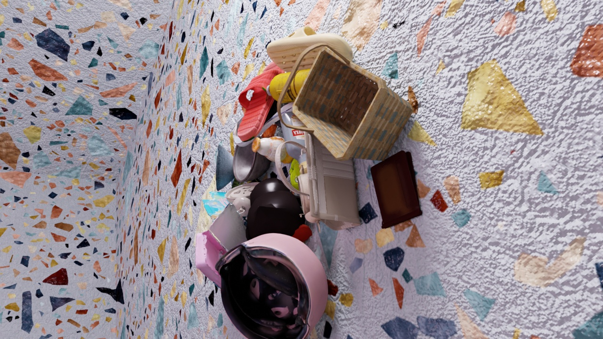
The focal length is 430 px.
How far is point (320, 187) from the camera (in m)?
0.766
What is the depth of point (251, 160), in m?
1.161
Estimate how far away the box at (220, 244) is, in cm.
98.4
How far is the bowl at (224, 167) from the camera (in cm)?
127.1
